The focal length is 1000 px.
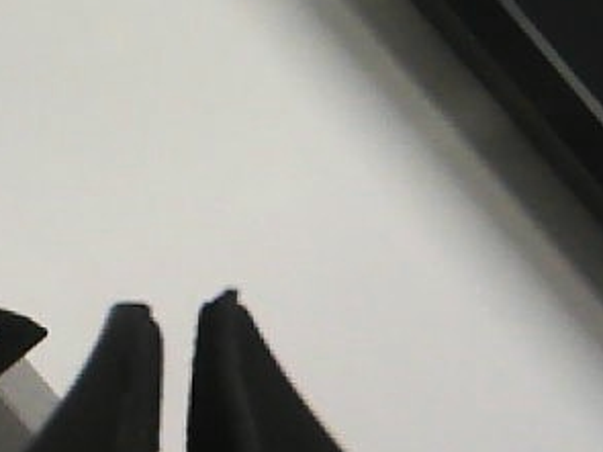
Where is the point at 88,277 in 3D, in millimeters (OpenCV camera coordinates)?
(-124, 30, 589)

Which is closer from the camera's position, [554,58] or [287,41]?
[554,58]

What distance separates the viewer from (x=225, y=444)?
0.086 meters

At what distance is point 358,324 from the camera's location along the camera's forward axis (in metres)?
0.617

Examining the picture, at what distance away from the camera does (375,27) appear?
0.590 meters

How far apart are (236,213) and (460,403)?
0.175 metres

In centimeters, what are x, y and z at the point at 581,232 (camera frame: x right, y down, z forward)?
(16.4, 0.2, 62.8)

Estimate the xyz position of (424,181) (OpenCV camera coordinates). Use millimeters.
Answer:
(72, -27, 609)

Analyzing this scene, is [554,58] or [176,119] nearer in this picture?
[554,58]

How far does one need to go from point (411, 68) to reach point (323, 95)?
0.177 feet

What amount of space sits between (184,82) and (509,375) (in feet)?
0.851

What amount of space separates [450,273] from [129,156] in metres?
0.202

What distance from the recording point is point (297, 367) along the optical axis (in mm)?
616

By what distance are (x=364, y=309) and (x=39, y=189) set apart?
204 mm

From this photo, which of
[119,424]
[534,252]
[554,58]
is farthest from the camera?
[534,252]

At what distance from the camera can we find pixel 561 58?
54.3cm

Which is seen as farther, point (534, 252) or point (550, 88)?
point (534, 252)

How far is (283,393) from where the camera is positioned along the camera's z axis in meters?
0.094

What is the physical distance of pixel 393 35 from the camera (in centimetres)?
59.2

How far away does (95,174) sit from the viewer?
0.579m

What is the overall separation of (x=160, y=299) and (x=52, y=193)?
0.292 feet

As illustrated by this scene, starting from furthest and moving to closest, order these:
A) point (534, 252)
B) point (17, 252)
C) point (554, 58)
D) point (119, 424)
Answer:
point (534, 252), point (17, 252), point (554, 58), point (119, 424)

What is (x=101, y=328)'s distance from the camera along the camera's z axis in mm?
613
